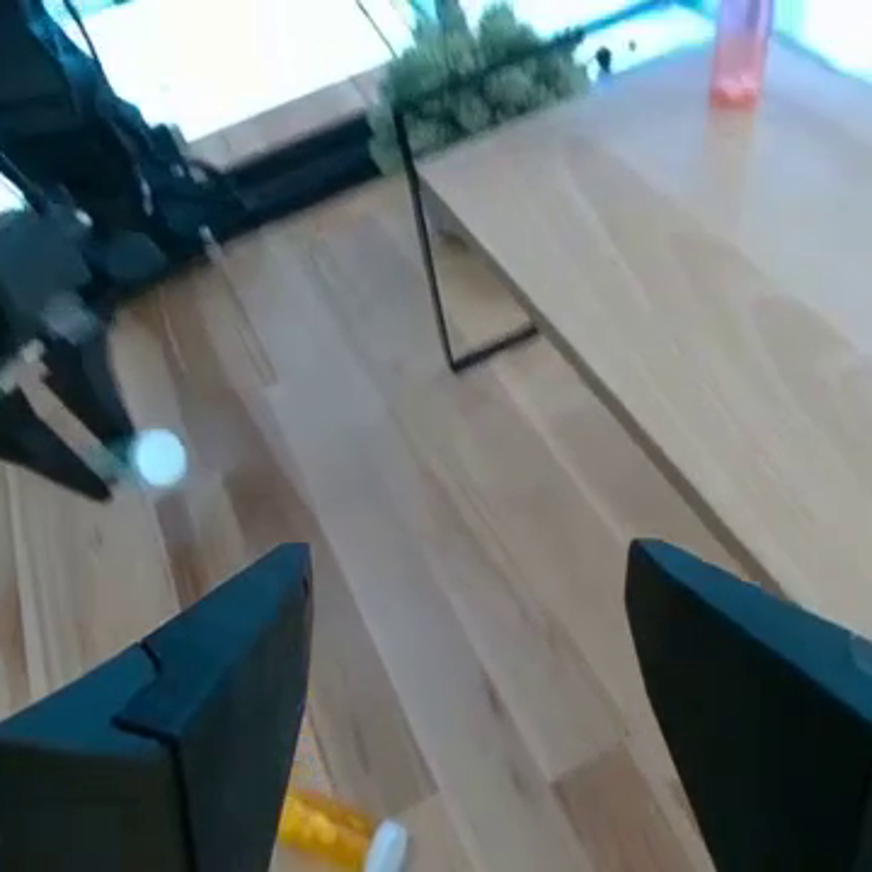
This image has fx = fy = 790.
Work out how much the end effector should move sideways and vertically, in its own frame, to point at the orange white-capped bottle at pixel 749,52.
right 14.3 cm, up 9.5 cm
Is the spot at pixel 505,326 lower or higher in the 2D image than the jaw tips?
higher
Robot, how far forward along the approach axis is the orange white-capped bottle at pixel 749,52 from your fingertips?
approx. 29.3 cm
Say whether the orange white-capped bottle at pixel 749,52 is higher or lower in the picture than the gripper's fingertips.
higher
